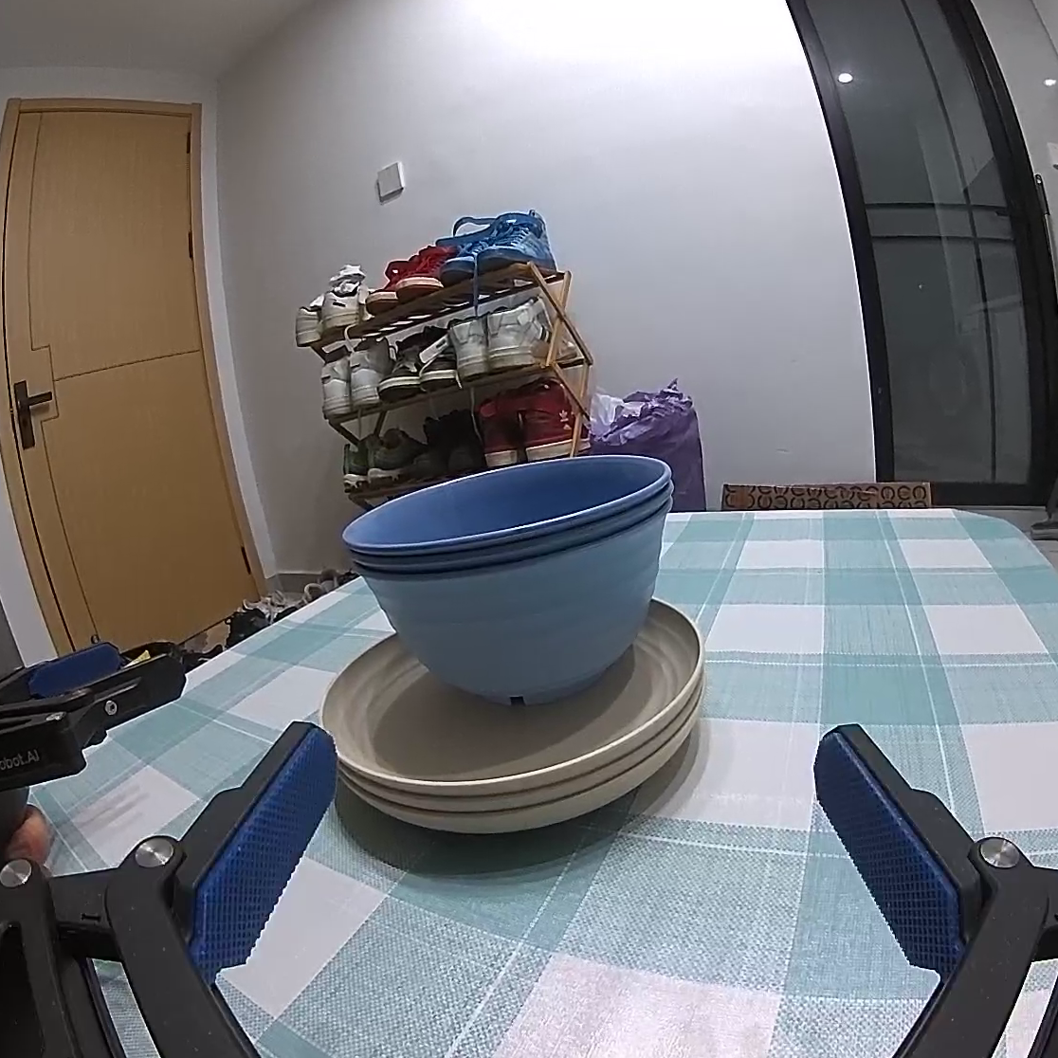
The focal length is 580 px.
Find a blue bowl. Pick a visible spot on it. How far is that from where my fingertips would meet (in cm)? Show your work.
Where the fingertips would meet: pixel (581, 726), depth ≈ 12.9 cm
Blue bowl: pixel (536, 629), depth ≈ 24.0 cm
Ahead = object depth - fingertip depth = 24.0 - 12.9 = 11.1 cm
Right of the fingertips ≈ -1.8 cm
Down from the fingertips ≈ -1.1 cm
Distance = √(ahead² + right² + down²) = √(11.1² + (-1.8)² + (-1.1)²) = 11.3 cm
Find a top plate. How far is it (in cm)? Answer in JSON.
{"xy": [404, 731], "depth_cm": 28.2}
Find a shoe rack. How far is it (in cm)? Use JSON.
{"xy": [398, 320], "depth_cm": 126.8}
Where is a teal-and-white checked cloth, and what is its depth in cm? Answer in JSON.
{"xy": [683, 962], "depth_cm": 15.4}
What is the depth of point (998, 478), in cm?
161.0
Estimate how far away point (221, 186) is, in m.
1.64
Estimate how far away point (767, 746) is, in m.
0.26
